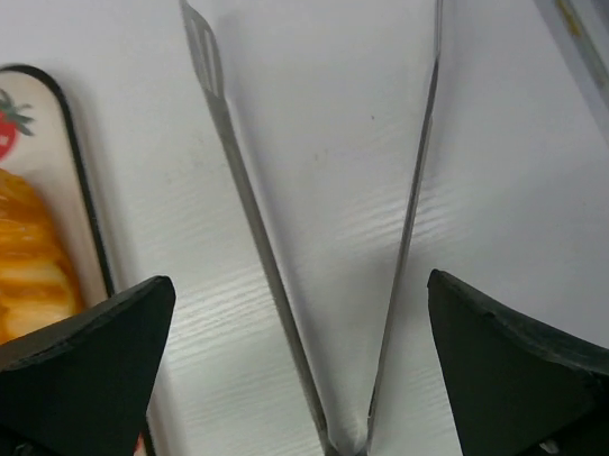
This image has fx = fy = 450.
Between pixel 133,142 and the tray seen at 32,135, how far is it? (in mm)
Roughly 72 mm.
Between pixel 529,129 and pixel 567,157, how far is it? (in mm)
Roughly 25 mm.
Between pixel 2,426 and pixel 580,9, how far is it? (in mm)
Roughly 303 mm.
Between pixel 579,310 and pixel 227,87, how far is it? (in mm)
Roughly 235 mm.
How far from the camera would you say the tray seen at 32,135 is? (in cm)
I'd estimate 29.1 cm.
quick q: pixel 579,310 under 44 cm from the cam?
Yep
